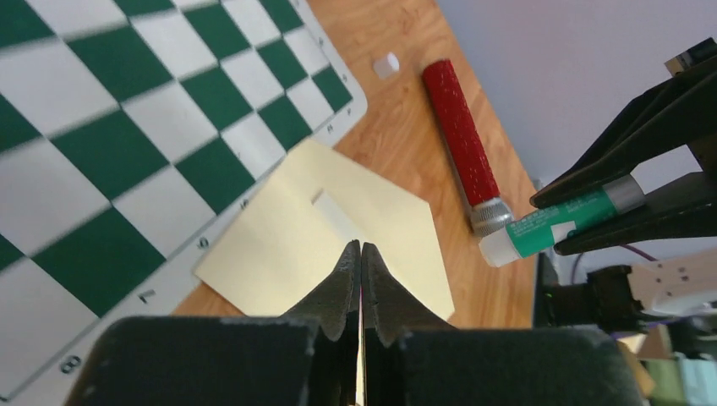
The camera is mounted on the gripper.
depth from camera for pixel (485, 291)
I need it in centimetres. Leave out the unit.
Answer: 44.3
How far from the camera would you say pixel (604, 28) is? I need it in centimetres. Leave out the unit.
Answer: 59.3
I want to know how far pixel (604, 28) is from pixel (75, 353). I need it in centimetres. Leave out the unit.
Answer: 76.4
